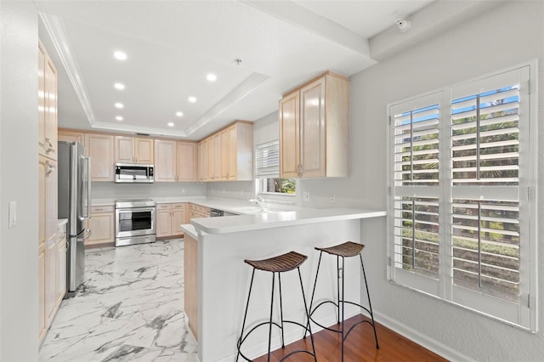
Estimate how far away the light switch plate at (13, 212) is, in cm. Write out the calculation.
Endpoints: (12, 201), (12, 227)
Actual size ≈ 12.5 cm
Size in the image = 227 - 201 = 26 px
Focal length ≈ 250 px
Distance = focal length × actual size / size in the image = 250 × 12.5 / 26 = 120.2 cm
